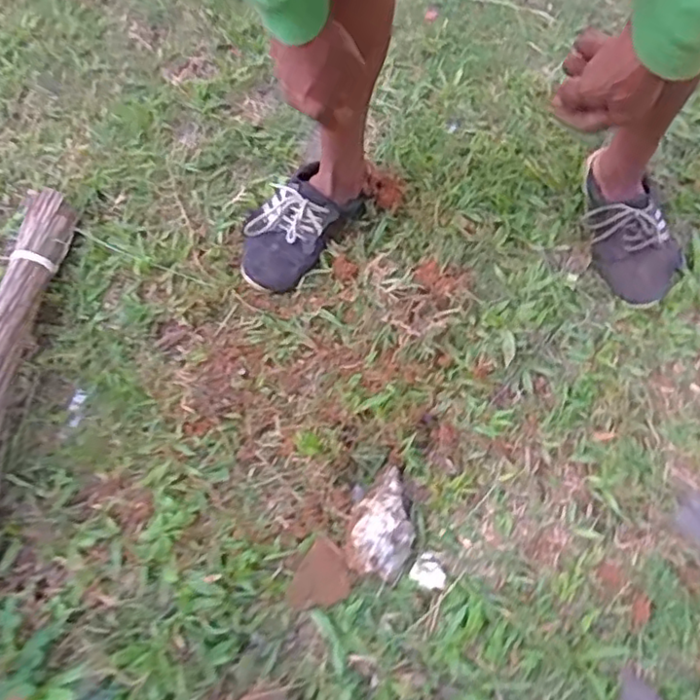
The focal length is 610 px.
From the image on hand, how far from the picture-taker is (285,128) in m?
0.942

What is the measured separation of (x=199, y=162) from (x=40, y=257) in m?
0.261

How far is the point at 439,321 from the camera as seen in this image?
2.743 feet

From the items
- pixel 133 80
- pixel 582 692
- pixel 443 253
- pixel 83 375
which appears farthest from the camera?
pixel 133 80

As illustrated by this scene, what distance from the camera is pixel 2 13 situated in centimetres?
105.7

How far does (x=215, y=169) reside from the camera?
922 mm

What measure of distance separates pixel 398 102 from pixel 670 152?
0.437m

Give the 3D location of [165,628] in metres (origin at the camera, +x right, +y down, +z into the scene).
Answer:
(-0.201, 0.304, 0.673)

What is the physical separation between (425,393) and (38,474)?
0.483 metres

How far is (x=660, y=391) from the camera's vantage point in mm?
829

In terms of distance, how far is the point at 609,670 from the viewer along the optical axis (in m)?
0.681

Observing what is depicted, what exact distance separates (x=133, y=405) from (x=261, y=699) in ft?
1.230

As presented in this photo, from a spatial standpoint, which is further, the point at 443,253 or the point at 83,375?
the point at 443,253

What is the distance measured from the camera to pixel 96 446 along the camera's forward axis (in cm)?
76.2

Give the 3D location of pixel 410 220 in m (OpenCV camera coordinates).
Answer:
(0.091, -0.194, 0.915)

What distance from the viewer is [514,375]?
2.750ft

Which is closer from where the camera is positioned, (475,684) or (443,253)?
(475,684)

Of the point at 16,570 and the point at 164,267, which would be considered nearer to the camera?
the point at 16,570

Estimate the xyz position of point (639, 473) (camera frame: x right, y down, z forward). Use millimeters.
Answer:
(376, 161, 773)

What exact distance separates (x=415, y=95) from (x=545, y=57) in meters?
0.233

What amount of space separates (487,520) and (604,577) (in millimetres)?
155

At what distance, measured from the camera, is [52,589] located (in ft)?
2.268

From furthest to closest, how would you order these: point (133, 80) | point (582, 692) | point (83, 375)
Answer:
point (133, 80), point (83, 375), point (582, 692)
